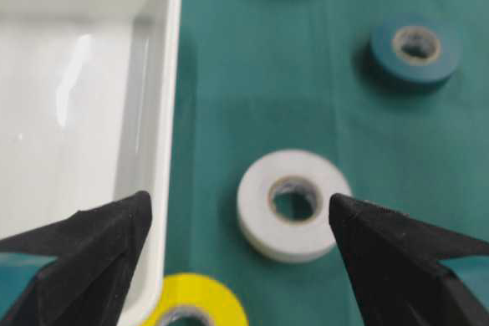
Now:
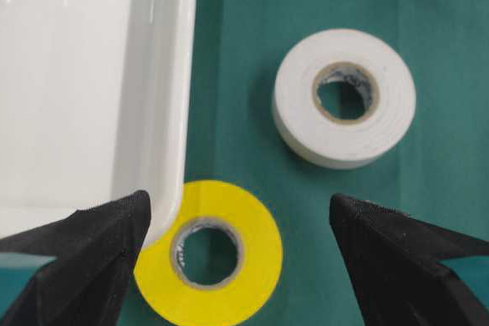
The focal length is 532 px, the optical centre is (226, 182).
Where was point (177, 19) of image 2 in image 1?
[157, 146]
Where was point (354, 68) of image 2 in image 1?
[301, 180]
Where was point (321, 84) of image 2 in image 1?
[275, 195]
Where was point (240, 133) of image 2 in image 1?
[211, 236]
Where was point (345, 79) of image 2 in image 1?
[295, 190]
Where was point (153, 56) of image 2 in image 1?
[138, 176]
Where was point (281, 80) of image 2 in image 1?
[242, 191]
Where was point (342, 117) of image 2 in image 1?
[294, 219]
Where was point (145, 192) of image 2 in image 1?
on the gripper
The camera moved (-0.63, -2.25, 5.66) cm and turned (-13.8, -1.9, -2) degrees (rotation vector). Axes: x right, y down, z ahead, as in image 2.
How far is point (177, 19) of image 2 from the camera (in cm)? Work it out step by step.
Match in image 1: (157, 146)
Lens distortion: small
Without the rotation = (157, 146) rotated by (13.8, 1.9, 2) degrees = (176, 11)
Parallax in y = 11 - 19 = -8 px, too small to triangulate
Depth by eye: about 26.6 cm
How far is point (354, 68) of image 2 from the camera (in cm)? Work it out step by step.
Match in image 1: (301, 180)
Lens distortion: small
Without the rotation = (301, 180) rotated by (13.8, 1.9, 2) degrees = (324, 52)
Parallax in x = 324 - 354 = -30 px
Pixels from centre = 324 - 226 = 98 px
Depth = (focal length * move right - pixels from centre * move ahead) / parallax = (532 * (-0.63) - 98 * 5.66) / (-30) = (-335.16 - 554.68) / (-30) = -889.84 / (-30) = 29.7 cm
